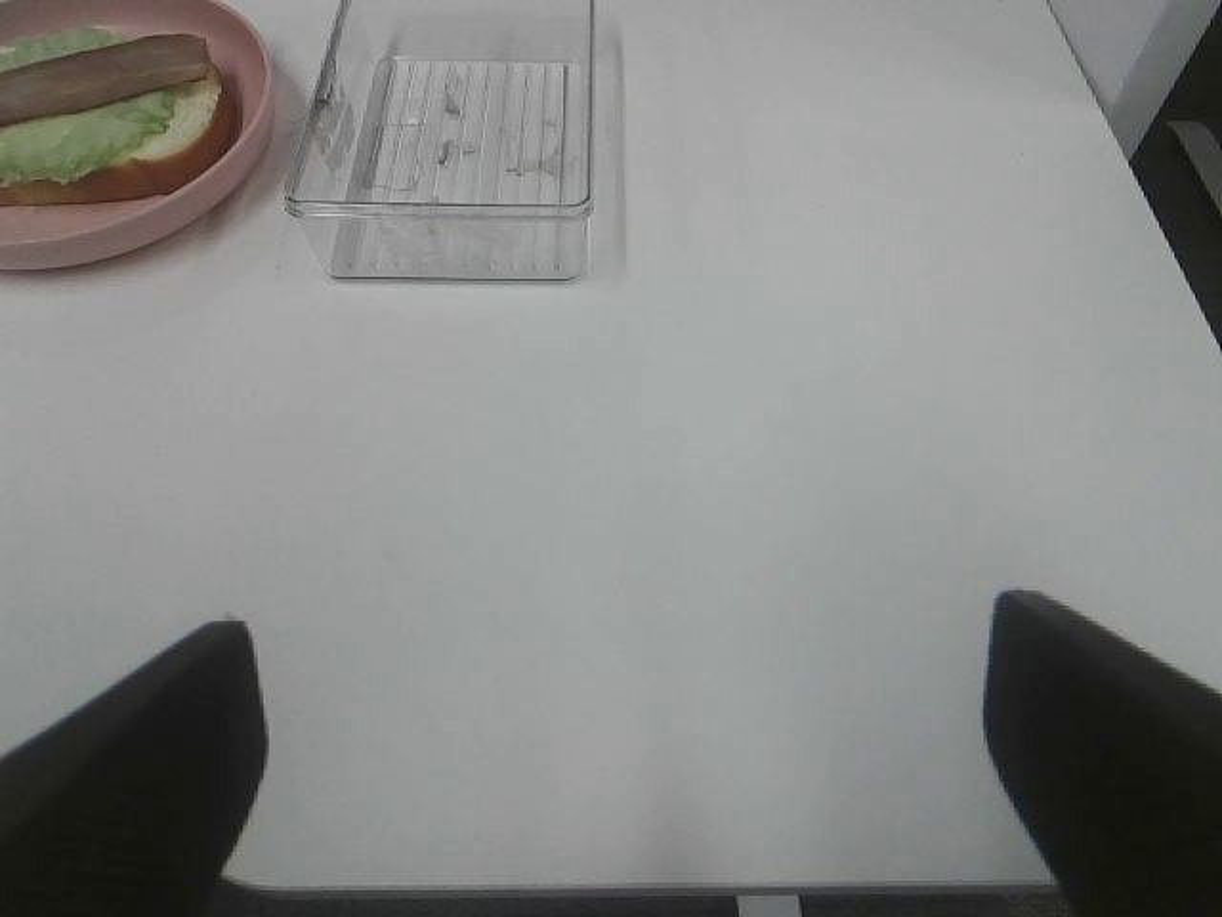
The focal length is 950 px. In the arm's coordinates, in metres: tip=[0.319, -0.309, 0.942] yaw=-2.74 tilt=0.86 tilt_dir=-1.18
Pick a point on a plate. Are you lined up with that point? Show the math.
Plate: at (62, 234)
Where the gripper would land if it went straight down: (584, 840)
Offset right in the image ≈ -0.232 m
Offset up in the image ≈ 0.246 m
Image right, in the arm's axes = (cos(yaw), sin(yaw)) = (cos(-2.74), sin(-2.74)) = (-0.920, -0.391)
Image up, in the arm's axes = (-sin(yaw), cos(yaw)) = (0.391, -0.920)
Move = offset right * image right + offset up * image up = -0.232 * (-0.920, -0.391) + 0.246 * (0.391, -0.920) = (0.310, -0.136) m
Goal = tip + move = (0.319, -0.309) + (0.310, -0.136) = (0.629, -0.445) m
Length of the move = sqrt(0.310^2 + (-0.136)^2) = 0.339 m
Lined up (within 0.02 m)? 0.339 >= 0.02, so no
